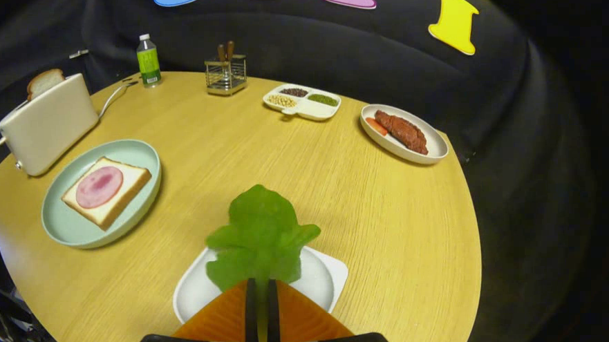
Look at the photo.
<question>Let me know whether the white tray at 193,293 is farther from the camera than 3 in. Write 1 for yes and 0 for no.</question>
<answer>1</answer>
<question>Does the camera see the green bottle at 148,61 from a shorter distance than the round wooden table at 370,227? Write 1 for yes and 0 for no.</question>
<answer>0</answer>
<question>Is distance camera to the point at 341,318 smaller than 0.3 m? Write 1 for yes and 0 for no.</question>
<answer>1</answer>
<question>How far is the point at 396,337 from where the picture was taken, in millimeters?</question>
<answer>147 mm</answer>
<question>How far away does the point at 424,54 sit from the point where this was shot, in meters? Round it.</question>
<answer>0.48 m</answer>
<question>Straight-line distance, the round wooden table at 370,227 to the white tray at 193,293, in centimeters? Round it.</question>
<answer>21 cm</answer>
